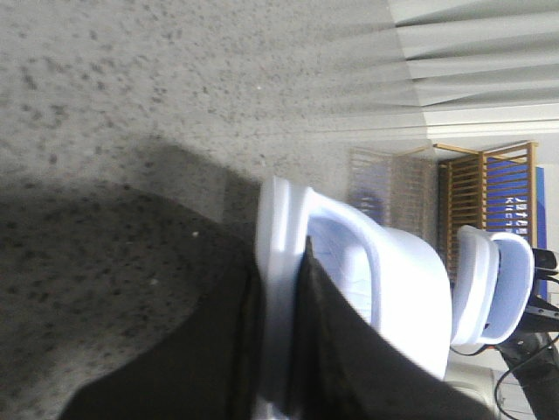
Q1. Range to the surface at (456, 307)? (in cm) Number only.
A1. 34.9

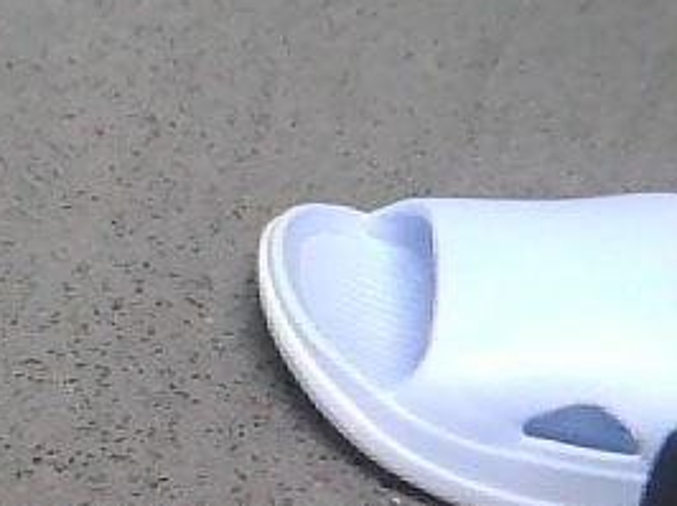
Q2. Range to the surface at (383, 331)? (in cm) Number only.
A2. 35.5

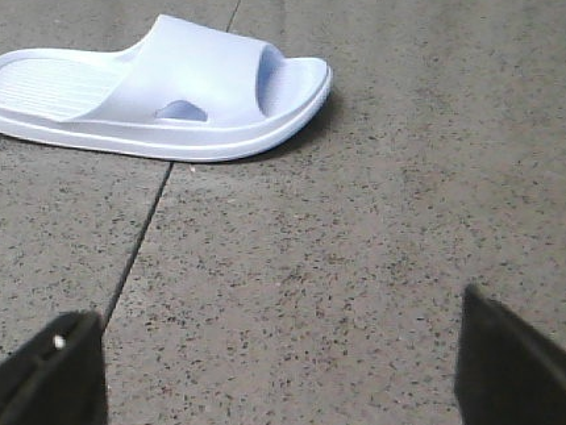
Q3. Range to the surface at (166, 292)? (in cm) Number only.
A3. 31.7

